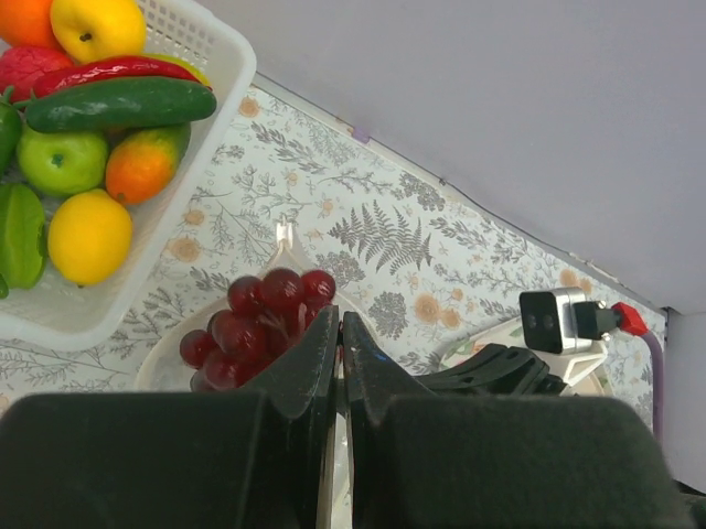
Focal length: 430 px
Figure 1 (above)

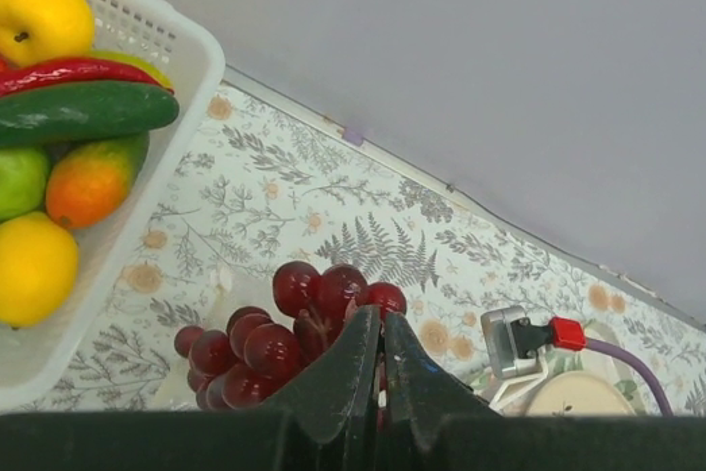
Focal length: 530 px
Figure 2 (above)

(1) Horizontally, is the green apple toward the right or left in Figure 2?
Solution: Left.
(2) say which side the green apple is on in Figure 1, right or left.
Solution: Left.
